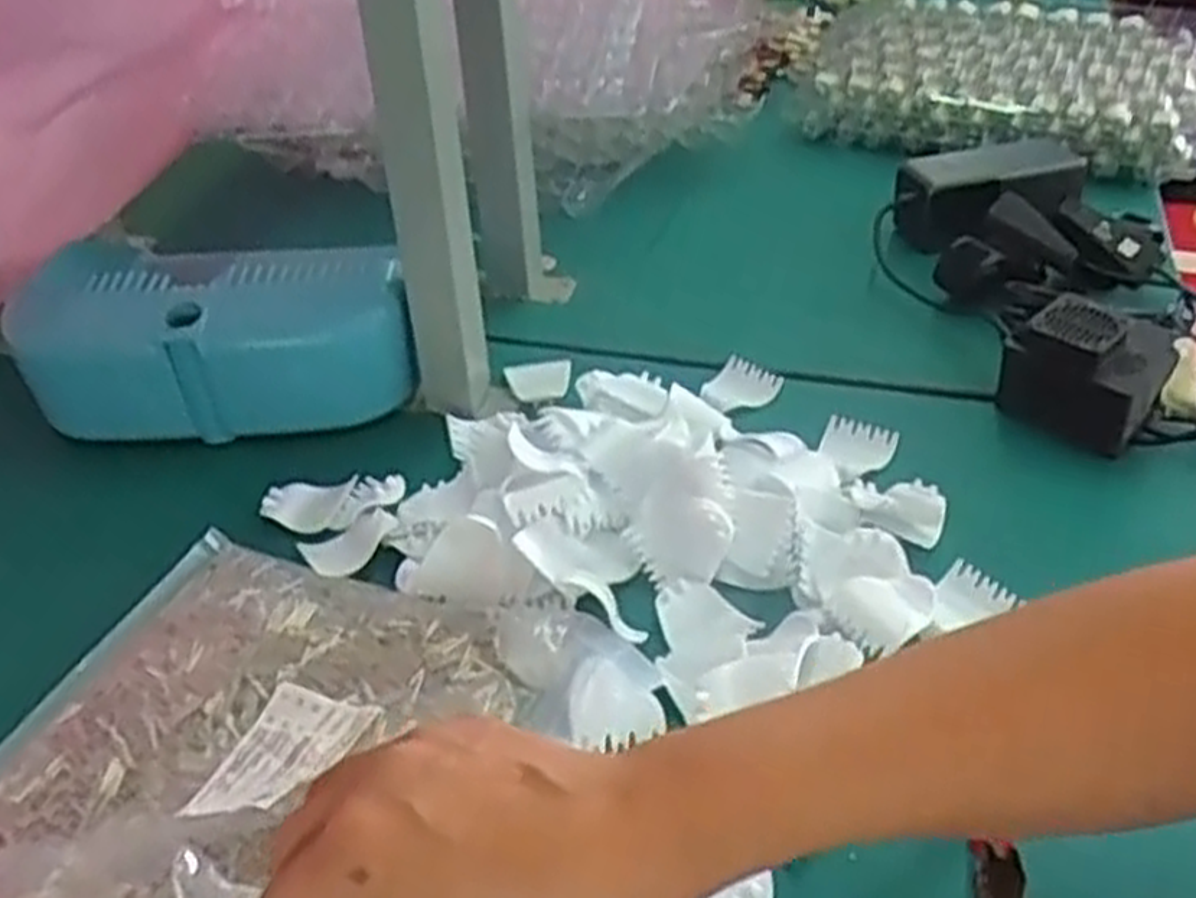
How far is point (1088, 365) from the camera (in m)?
0.602
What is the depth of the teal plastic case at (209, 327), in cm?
63.0
